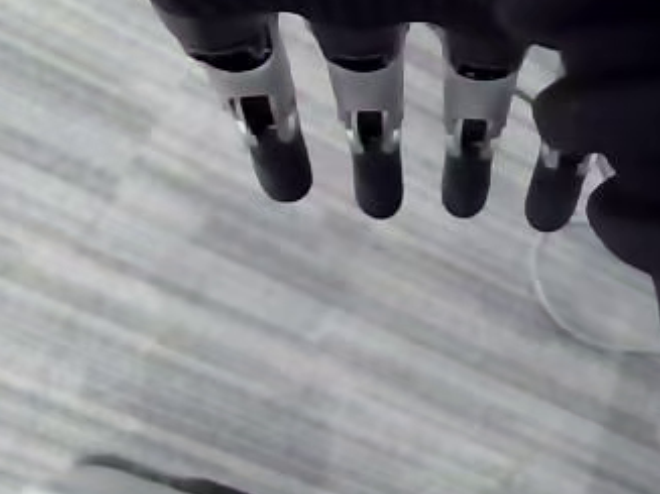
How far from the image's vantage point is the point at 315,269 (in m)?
0.644

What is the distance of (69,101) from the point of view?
0.654m

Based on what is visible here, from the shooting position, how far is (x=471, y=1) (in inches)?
3.06

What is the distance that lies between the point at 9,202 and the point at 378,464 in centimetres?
41.3

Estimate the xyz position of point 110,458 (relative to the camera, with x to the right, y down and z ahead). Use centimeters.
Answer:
(-18.6, 18.4, 54.4)

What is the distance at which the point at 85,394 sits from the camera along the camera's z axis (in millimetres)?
560

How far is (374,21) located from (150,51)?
2.134 feet

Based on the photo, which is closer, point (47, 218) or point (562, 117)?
point (562, 117)

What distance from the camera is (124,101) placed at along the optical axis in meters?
0.666

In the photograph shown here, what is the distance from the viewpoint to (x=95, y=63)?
675mm

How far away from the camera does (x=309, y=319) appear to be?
62.3 cm

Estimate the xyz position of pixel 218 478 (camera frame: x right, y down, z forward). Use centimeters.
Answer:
(-9.9, 21.0, 55.3)

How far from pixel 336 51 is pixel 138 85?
0.603 m

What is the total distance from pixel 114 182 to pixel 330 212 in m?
0.206

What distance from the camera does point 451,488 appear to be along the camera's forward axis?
58.9 cm

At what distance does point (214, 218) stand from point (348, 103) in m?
0.508

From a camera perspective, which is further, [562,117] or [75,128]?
[75,128]

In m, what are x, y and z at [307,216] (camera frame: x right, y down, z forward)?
(-0.019, -0.030, 0.662)

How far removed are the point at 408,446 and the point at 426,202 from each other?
0.901 feet

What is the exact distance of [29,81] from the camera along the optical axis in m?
0.654

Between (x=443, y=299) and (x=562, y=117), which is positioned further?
(x=443, y=299)
